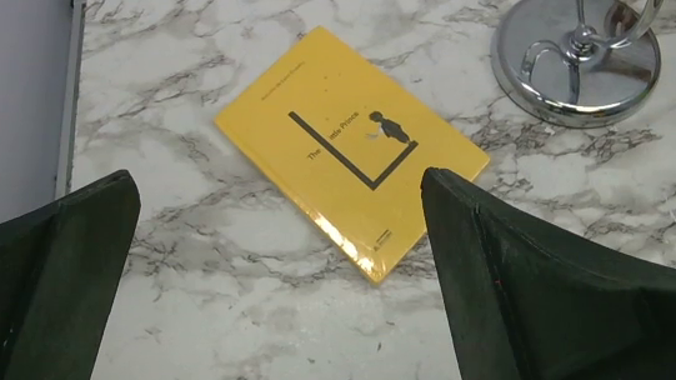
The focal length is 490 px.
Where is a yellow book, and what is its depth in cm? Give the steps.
Pixel: (346, 144)
Endpoints: (295, 202), (405, 92)
Size in pixels = sqrt((405 - 295)^2 + (202 - 92)^2) = 156 px
Real size ≈ 14.6 cm
Depth = focal length * real size / size in pixels = 490 * 14.6 / 156 = 45.9 cm
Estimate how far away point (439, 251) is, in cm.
13.5
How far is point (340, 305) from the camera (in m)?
0.405
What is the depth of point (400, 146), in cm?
44.0
